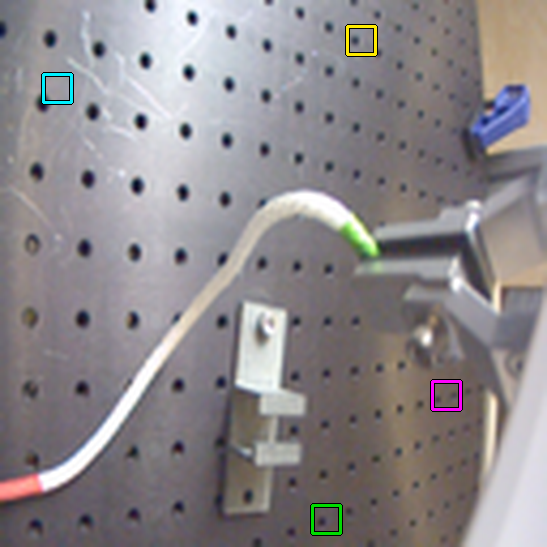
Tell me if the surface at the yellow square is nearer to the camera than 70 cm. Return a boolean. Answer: true
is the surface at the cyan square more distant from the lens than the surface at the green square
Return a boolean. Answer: false
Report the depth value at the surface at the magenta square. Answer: 35.1 cm
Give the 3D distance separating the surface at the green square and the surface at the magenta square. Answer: 14.0 cm
